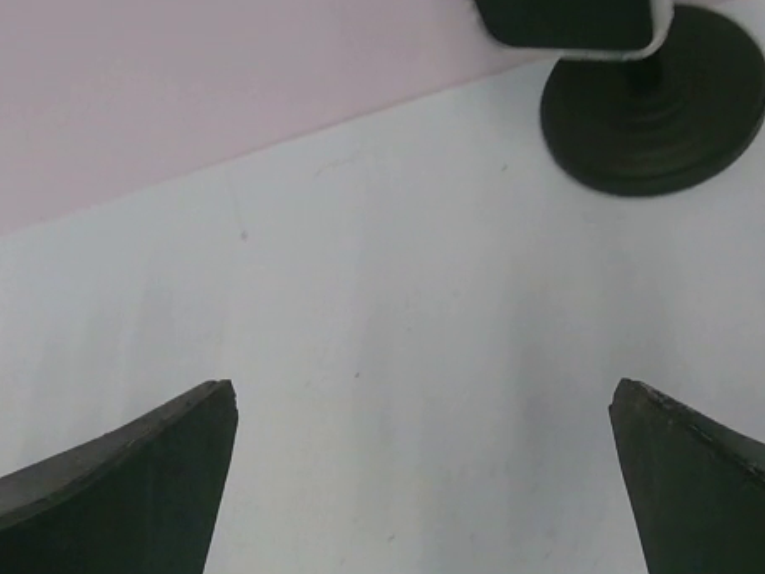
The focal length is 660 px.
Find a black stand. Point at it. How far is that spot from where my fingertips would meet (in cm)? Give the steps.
Where the fingertips would meet: pixel (421, 396), depth: about 14.9 cm
Black stand: pixel (645, 128), depth: about 33.0 cm
Ahead = object depth - fingertip depth = 33.0 - 14.9 = 18.1 cm
Right of the fingertips: about 11.1 cm
Down from the fingertips: about -11.4 cm
Straight-line distance = sqrt(ahead^2 + right^2 + down^2) = sqrt(18.1^2 + 11.1^2 + (-11.4)^2) = 24.1 cm
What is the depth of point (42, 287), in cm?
48.2
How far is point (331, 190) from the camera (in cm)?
40.8
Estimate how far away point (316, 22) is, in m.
0.349
